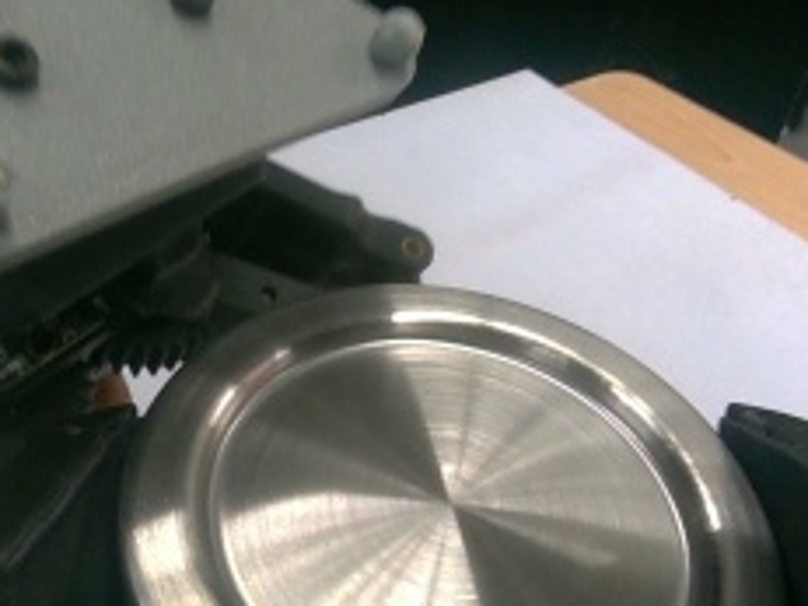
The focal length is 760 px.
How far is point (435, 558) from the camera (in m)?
0.077
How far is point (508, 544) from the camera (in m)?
0.079
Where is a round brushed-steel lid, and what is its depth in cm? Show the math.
Position in the image: (442, 551)
Edges: (124, 555), (774, 555)
Size in pixels = 774 - 124 = 650 px
Real size ≈ 6.8 cm
Depth = focal length × real size / size in pixels = 760 × 6.8 / 650 = 8.0 cm
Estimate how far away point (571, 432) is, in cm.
8.8
